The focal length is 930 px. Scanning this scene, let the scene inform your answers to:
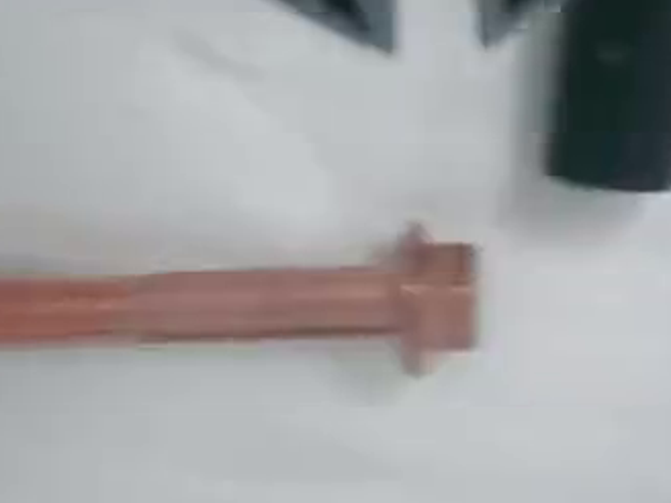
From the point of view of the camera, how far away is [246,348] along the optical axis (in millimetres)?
256

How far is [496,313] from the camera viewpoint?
254 mm

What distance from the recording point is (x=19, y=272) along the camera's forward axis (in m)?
0.265

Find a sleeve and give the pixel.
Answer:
(627,56)

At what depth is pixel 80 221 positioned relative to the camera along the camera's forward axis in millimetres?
267

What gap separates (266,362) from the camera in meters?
0.255
